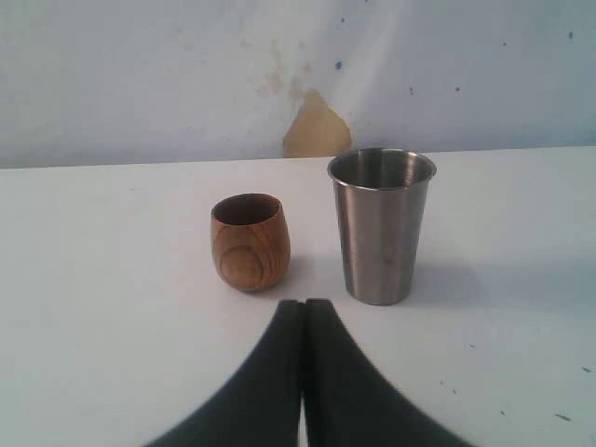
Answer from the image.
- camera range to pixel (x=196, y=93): 68.5 centimeters
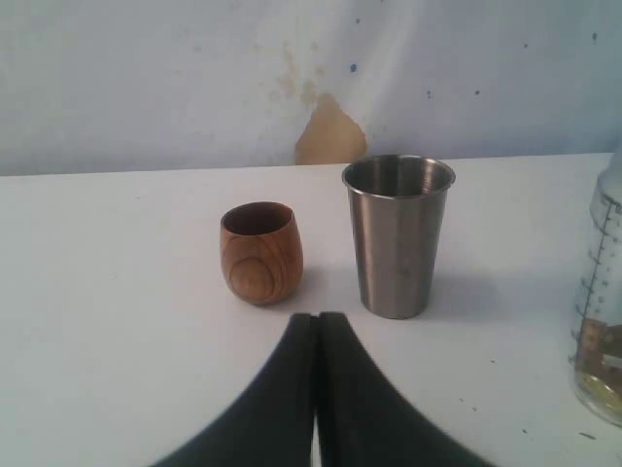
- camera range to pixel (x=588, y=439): 28.9 centimeters
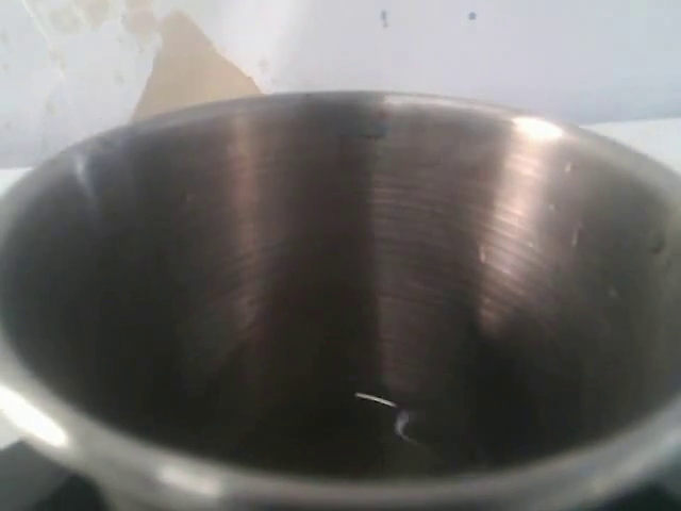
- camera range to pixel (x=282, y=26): 37.5 centimeters
